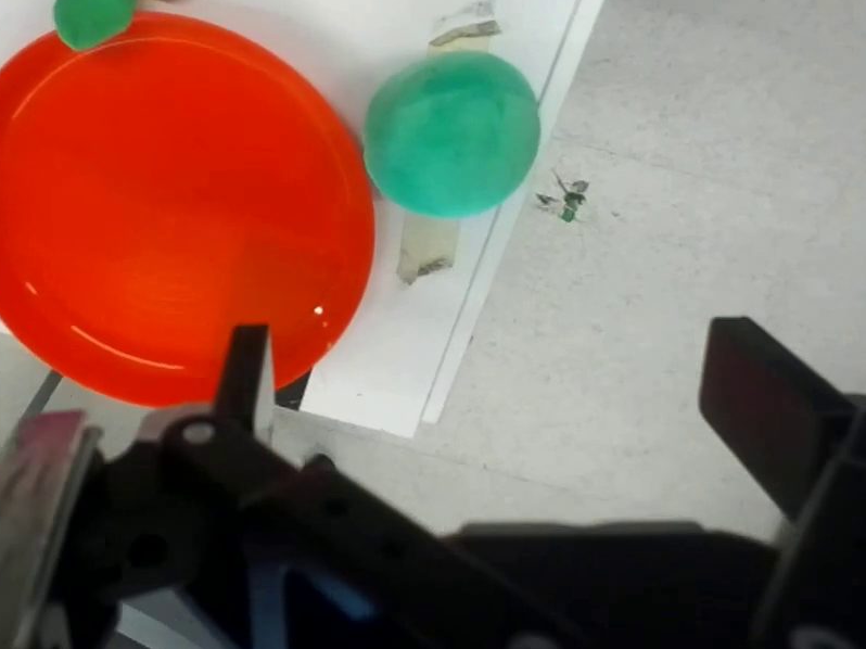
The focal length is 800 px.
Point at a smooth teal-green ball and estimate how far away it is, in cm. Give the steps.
Location: (451, 130)
Opposite edges: (365, 135), (538, 135)
Span in pixels = 538 - 365 = 173 px
Physical span ≈ 6.5 cm
Depth = focal length · physical span / span in pixels = 800 · 6.5 / 173 = 30.1 cm
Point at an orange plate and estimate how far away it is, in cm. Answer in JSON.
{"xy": [162, 195], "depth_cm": 35.9}
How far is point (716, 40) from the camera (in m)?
1.103
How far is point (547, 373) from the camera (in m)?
1.366
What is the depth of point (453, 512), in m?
1.509
